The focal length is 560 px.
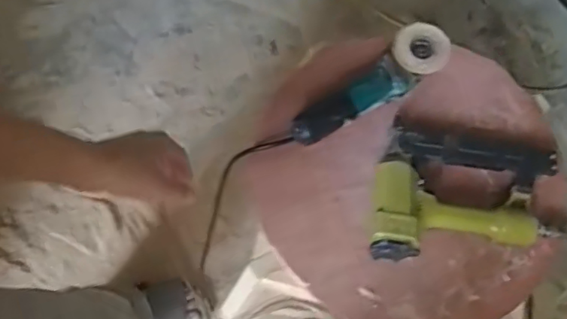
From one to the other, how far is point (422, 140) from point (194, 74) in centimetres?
74.2

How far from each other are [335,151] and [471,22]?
0.796m

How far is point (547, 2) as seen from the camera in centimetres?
149.7

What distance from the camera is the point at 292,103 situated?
3.308 feet

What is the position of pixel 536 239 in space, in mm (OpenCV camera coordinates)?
(409, 130, 904)

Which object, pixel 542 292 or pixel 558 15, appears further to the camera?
pixel 558 15

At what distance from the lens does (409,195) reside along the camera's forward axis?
33.86 inches

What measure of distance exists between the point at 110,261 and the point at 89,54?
0.540 m

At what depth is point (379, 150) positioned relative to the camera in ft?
3.108

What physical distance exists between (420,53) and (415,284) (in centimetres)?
37.2

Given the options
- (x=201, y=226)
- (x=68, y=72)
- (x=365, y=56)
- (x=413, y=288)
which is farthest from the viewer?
(x=68, y=72)

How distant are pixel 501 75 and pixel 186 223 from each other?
71.8 centimetres

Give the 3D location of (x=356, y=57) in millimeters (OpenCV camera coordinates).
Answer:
(130, -180, 1000)

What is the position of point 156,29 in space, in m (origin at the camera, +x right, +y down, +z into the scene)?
(-0.328, -0.336, 1.476)

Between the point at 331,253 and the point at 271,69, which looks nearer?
the point at 331,253

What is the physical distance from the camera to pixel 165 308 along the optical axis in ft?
3.990

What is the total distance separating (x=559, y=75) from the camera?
143.6 cm

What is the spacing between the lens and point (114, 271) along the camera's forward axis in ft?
4.178

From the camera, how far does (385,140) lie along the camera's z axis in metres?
0.948

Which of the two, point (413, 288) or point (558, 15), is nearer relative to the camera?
point (413, 288)

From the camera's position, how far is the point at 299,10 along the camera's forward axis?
151.0 cm

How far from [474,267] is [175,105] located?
84.8cm

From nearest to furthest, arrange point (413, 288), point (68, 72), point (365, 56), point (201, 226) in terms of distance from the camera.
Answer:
point (413, 288), point (365, 56), point (201, 226), point (68, 72)
